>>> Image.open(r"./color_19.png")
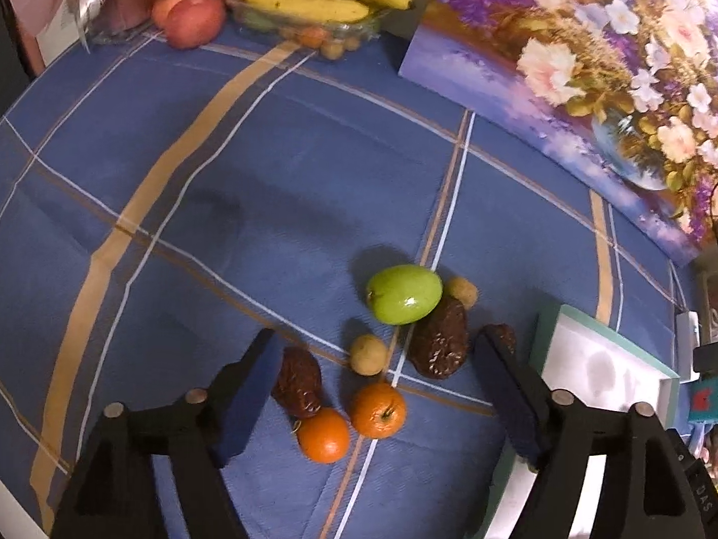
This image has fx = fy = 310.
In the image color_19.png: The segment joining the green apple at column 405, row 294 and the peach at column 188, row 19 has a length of 37.2 cm.
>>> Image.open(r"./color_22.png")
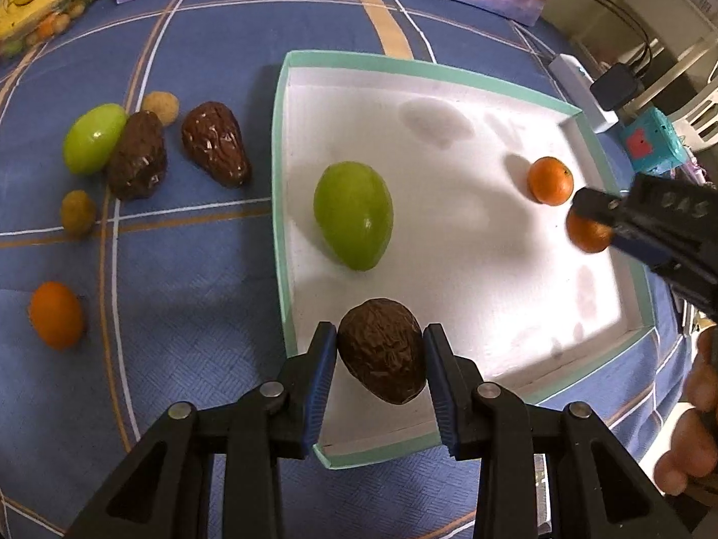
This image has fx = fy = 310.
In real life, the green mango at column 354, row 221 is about 5.3 cm long.
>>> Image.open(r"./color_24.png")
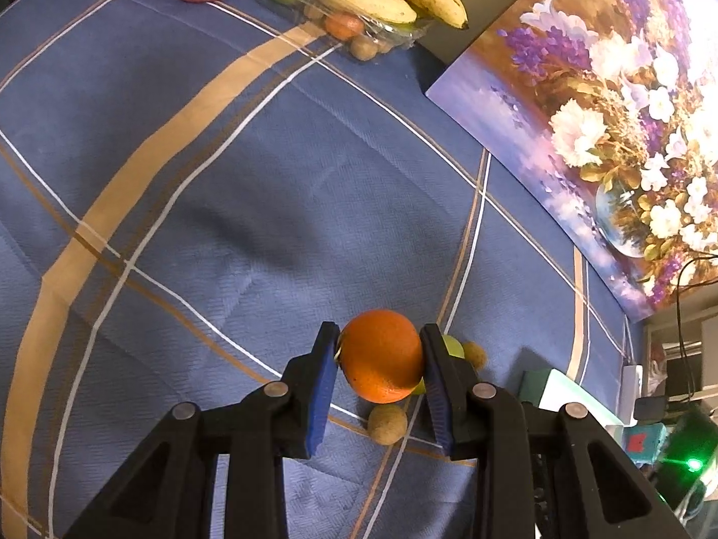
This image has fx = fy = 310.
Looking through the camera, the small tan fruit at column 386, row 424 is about 16.1 cm away.
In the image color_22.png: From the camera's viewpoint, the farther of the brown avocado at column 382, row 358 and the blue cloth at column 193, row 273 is the blue cloth.
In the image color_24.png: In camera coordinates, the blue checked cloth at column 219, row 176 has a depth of 17.1 cm.
